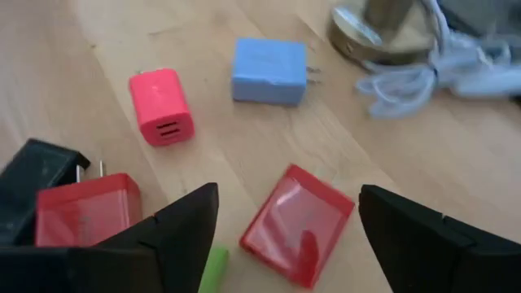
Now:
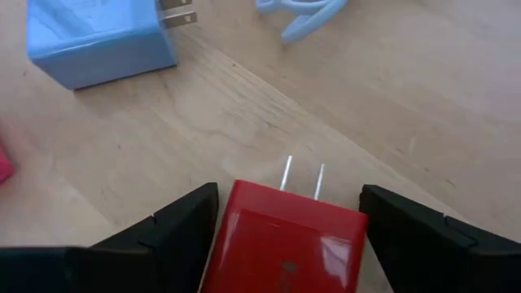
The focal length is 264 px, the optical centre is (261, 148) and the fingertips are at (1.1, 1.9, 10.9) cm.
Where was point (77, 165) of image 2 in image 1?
[228, 143]
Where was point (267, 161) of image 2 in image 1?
[342, 181]
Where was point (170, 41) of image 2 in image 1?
[305, 93]
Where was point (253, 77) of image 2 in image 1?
[342, 129]
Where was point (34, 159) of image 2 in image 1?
[201, 131]
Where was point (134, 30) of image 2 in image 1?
[296, 82]
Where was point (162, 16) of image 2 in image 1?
[307, 77]
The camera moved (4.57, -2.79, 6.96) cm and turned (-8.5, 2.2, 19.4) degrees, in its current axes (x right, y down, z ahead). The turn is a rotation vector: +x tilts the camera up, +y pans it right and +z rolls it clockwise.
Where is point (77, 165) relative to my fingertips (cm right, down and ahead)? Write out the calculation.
In image 1: (228, 143)
Lens distortion: small
Corrected for the turn = (228, 143) rotated by (8.5, -2.2, -19.4) degrees = (211, 117)
Parallax in x = 211 - 77 = 134 px
Pixels from centre = 211 - 261 = -50 px
Depth = (focal length * move right - pixels from centre * move ahead) / parallax = (264 * 4.57 - (-50) * 6.96) / 134 = (1206.48 - (-348)) / 134 = 1554.48 / 134 = 11.6 cm
Right of the camera = (x - centre x) * depth / focal length = (77 - 261) * 11.6 / 264 = -8.1 cm
Down from the camera = (y - centre y) * depth / focal length = (165 - 148) * 11.6 / 264 = 0.7 cm
Offset = (right, down, depth) - fingertips = (-8.1, 0.7, 11.6) - (1.1, 1.9, 10.9) = (-9.2, -1.2, 0.7) cm
Would closing now pinch that exact spot? no
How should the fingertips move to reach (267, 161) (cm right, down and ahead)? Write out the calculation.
In image 1: (342, 181)
Lens distortion: small
Corrected for the turn = (342, 181) rotated by (8.5, -2.2, -19.4) degrees = (331, 116)
Parallax in x = 331 - 267 = 64 px
Pixels from centre = 331 - 261 = 70 px
Depth = (focal length * move right - pixels from centre * move ahead) / parallax = (264 * 4.57 - 70 * 6.96) / 64 = (1206.48 - 487.2) / 64 = 719.28 / 64 = 11.2 cm
Right of the camera = (x - centre x) * depth / focal length = (267 - 261) * 11.2 / 264 = 0.3 cm
Down from the camera = (y - centre y) * depth / focal length = (161 - 148) * 11.2 / 264 = 0.6 cm
Offset = (right, down, depth) - fingertips = (0.3, 0.6, 11.2) - (1.1, 1.9, 10.9) = (-0.8, -1.3, 0.3) cm
Would closing now pinch that exact spot? maybe
